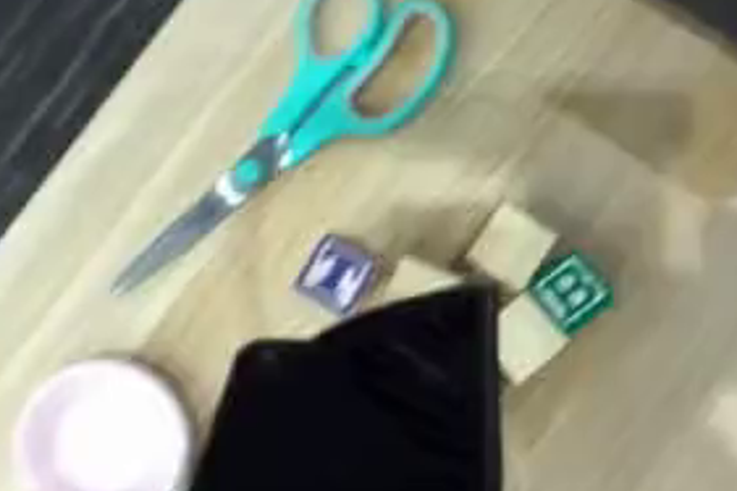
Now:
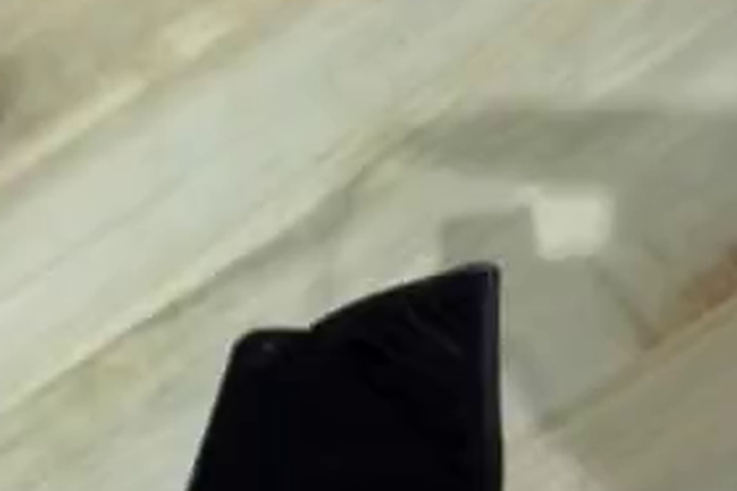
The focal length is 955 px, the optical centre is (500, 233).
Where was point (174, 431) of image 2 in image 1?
out of view
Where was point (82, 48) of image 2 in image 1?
out of view
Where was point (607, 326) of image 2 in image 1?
out of view
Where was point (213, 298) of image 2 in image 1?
out of view
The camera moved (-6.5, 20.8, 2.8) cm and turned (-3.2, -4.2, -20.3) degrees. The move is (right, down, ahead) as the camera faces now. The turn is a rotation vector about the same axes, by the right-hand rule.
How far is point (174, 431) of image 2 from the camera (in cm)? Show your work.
In image 1: out of view, so can't triangulate
Depth by eye ~ 45.0 cm
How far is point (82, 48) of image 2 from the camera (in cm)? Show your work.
In image 1: out of view, so can't triangulate
Depth by eye ~ 46.1 cm
